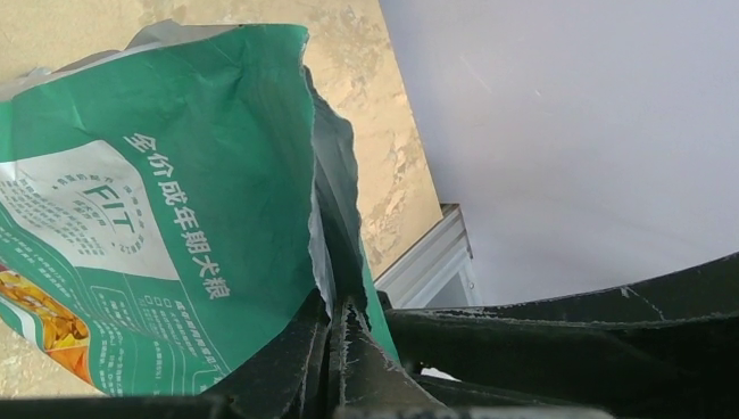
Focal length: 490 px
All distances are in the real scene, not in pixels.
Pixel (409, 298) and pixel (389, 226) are 113mm apart.
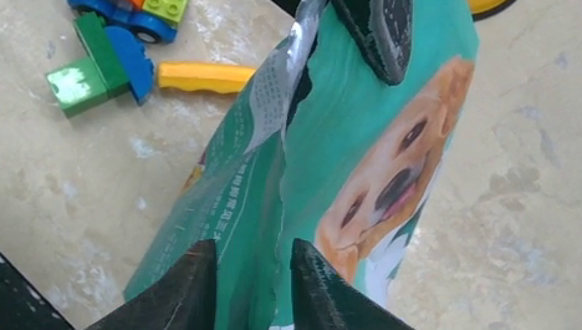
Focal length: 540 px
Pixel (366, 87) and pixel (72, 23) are 381mm apart.
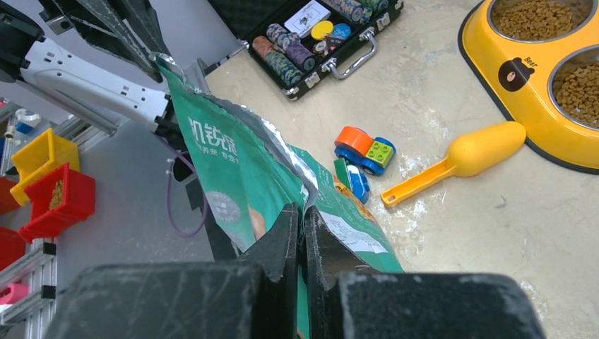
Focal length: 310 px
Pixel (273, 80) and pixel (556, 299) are 615mm apart.
